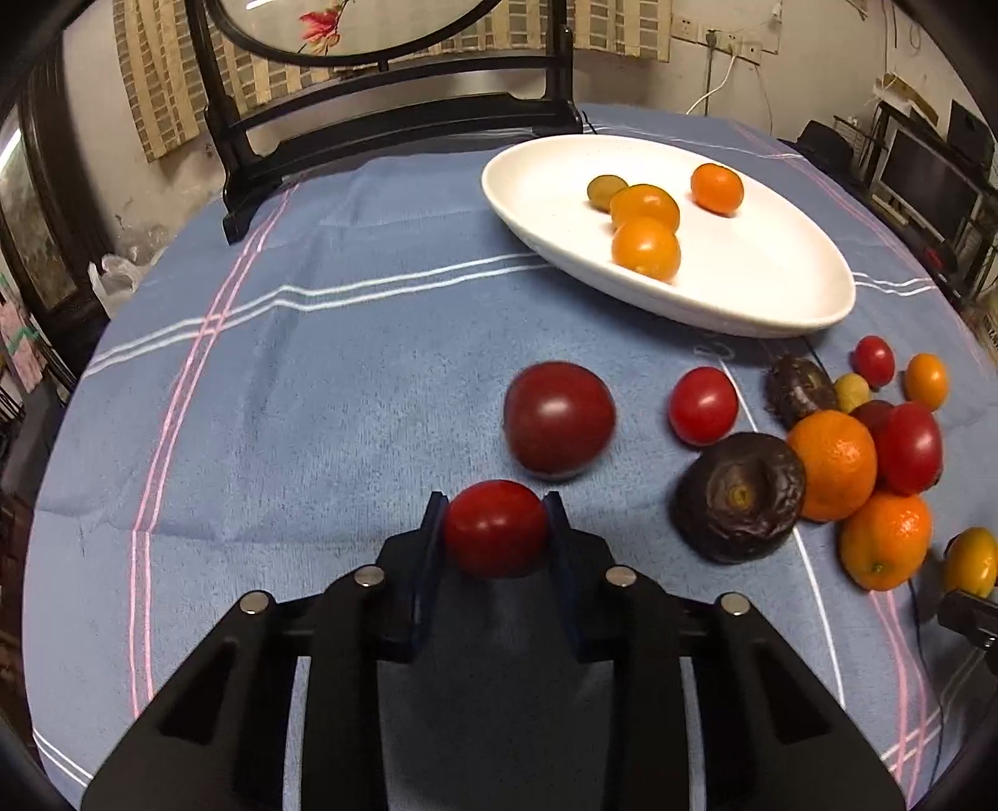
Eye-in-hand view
1. If someone looks at a mirrored copy of this photo, which side, left or right, should they search for the dark wrinkled fruit at (739, 496)?
(A) left
(B) right
(A)
2. When passing the small red tomato at (496, 527) over to the dark wrinkled fruit at (739, 496), does the object travel leftward in the photo?
(A) no
(B) yes
(A)
